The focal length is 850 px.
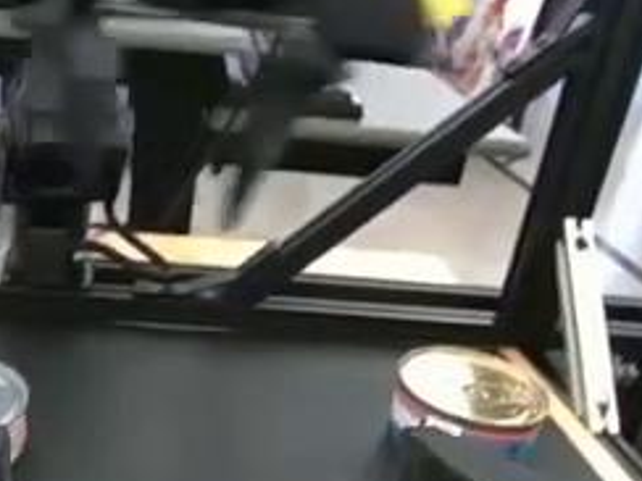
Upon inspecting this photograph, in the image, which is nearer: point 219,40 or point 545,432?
point 545,432

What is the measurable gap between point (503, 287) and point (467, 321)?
43 mm

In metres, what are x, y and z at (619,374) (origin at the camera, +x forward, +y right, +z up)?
(0.717, 0.224, -0.106)

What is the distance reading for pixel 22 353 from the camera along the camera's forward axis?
0.533 m

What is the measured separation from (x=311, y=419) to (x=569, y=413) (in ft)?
0.606

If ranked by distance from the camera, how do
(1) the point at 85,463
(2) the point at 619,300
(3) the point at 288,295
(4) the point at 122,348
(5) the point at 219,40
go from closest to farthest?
(1) the point at 85,463
(4) the point at 122,348
(3) the point at 288,295
(2) the point at 619,300
(5) the point at 219,40

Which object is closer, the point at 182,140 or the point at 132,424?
the point at 132,424

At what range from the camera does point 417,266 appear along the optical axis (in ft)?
2.639

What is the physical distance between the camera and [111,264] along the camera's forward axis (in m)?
0.638

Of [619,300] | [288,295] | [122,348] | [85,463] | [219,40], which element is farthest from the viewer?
[219,40]

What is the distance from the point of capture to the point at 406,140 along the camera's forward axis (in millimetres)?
987

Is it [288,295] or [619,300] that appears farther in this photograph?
[619,300]

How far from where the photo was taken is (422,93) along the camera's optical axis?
1.179 m

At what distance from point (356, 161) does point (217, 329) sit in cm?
40.8

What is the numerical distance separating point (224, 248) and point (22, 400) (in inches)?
13.32

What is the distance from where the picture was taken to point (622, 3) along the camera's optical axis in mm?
612

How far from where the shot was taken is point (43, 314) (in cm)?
58.8

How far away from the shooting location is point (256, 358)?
593 millimetres

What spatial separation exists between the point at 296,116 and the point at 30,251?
1.052 ft

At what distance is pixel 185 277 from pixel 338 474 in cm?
21.8

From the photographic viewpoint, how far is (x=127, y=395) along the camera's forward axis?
515mm

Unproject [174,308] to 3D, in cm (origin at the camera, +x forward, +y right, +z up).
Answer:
(61.3, -10.6, -4.9)

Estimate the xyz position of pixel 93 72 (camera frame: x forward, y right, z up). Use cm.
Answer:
(36.3, -9.8, 7.3)
